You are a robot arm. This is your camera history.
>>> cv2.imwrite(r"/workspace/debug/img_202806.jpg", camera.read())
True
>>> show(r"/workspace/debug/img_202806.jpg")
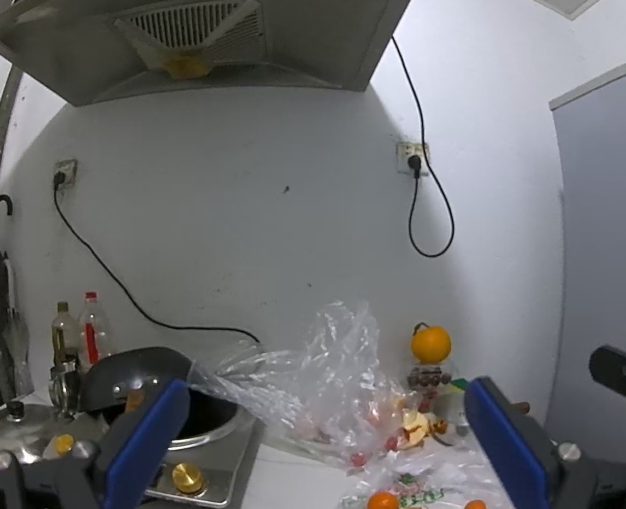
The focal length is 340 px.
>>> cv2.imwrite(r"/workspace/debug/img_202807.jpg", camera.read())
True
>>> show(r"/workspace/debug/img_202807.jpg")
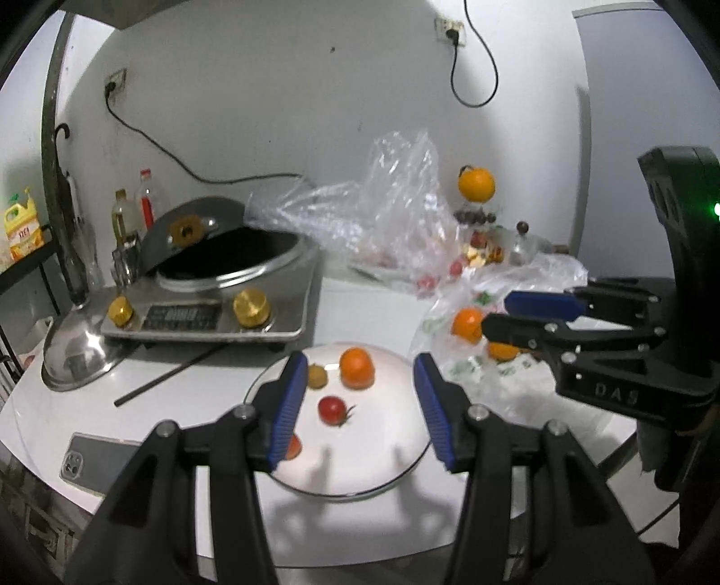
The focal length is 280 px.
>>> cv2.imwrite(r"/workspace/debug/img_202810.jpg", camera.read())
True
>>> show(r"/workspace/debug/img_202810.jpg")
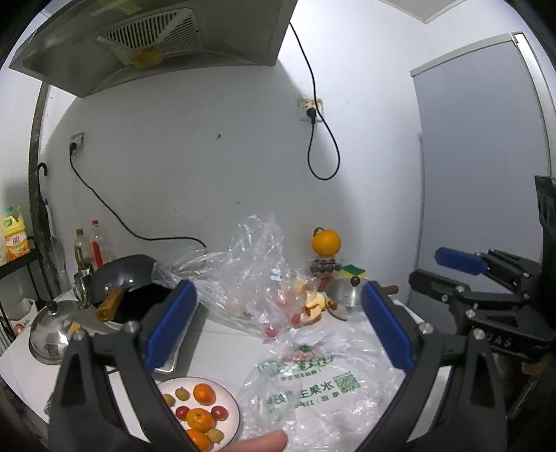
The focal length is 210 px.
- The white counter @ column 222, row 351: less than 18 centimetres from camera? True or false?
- False.
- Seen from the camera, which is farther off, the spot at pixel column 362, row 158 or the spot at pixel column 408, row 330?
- The spot at pixel column 362, row 158.
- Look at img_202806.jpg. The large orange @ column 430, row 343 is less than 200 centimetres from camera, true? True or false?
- True.
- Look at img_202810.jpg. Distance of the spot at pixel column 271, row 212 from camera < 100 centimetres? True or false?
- True.
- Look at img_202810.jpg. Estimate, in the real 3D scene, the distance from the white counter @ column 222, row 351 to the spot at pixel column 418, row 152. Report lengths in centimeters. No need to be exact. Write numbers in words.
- One hundred nine centimetres.
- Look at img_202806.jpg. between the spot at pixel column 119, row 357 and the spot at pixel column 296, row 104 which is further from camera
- The spot at pixel column 296, row 104.
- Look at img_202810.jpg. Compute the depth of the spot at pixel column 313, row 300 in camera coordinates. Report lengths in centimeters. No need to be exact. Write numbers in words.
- Sixty-one centimetres.
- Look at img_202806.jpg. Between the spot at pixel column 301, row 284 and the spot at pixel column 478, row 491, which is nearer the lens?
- The spot at pixel column 478, row 491.
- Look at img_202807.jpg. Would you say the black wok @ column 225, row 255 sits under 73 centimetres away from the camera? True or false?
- True.
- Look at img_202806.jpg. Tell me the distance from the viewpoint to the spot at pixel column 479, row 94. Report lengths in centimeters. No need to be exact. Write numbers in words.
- Eighty-eight centimetres.
